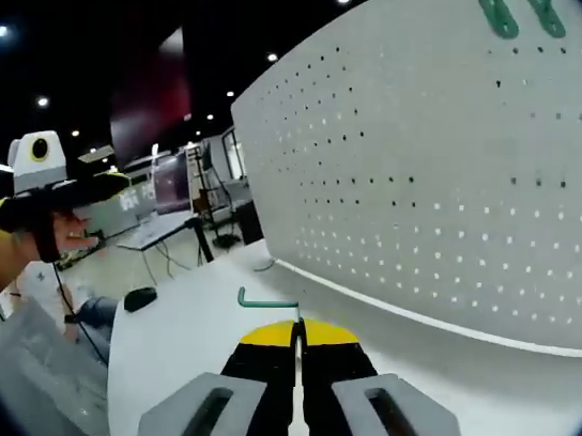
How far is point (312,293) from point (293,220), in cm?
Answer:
13.1
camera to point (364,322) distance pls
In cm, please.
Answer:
26.9
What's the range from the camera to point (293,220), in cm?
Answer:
40.1
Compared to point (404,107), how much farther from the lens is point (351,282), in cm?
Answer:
15.5
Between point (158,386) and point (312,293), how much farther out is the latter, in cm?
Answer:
16.7
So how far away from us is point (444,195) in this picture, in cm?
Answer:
17.2
